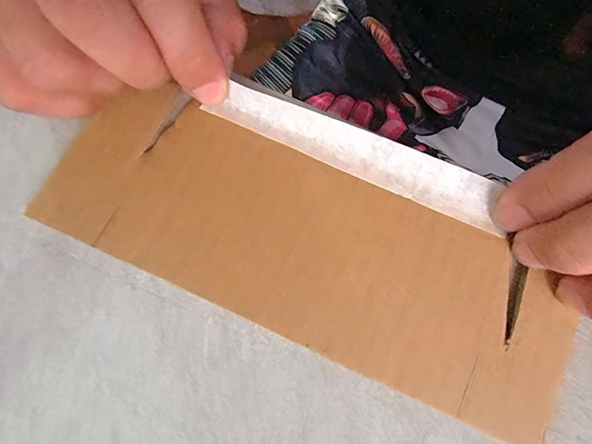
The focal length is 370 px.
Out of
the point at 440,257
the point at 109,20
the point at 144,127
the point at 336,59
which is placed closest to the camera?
the point at 109,20

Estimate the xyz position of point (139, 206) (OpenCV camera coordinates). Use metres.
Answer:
(-0.056, -0.006, 0.136)

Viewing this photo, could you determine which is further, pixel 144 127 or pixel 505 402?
pixel 144 127

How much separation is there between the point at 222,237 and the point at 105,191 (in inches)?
1.87

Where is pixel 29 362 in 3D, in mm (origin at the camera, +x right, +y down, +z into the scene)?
(-91, 48, 132)

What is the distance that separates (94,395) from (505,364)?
0.446ft

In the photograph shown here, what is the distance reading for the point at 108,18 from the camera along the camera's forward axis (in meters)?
0.103

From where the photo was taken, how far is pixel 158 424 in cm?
12.4

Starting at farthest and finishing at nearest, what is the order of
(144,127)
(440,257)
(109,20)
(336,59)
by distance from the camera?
(336,59) > (144,127) > (440,257) > (109,20)

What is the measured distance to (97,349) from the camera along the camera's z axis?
131 mm

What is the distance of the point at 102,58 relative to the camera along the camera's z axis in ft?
0.368

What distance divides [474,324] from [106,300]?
12.8 cm

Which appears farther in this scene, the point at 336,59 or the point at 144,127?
the point at 336,59

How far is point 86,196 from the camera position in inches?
5.47

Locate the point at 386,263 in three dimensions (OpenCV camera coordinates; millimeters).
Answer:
(31, 14, 125)

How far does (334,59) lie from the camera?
362 millimetres

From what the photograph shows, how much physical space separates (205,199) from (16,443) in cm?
10.0

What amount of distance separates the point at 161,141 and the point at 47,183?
0.044 m

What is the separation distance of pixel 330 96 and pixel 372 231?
0.865 feet

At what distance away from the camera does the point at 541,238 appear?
0.108m

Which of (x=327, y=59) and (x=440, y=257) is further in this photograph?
(x=327, y=59)

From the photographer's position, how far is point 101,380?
0.421 ft

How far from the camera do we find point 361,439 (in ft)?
0.386
